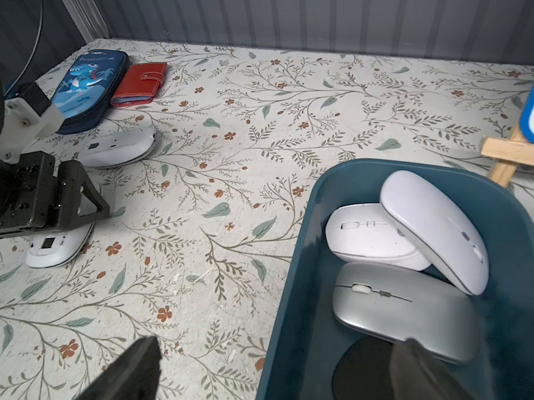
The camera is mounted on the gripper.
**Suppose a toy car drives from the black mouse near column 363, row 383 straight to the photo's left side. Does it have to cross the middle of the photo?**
yes

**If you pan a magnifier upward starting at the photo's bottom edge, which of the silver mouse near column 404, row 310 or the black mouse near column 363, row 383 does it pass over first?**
the black mouse

